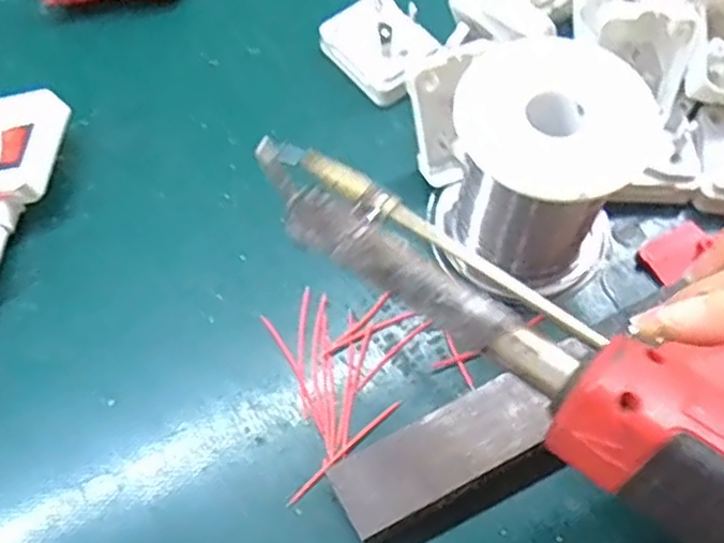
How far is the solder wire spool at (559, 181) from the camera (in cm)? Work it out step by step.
Edges: (593, 44), (485, 260)
Physical span ≈ 8.9 cm
Apparent span = √((593 − 485)² + (260 − 44)²) = 241 px
Focal length ≈ 760 px
Depth = focal length × physical span / apparent span = 760 × 8.9 / 241 = 28.1 cm
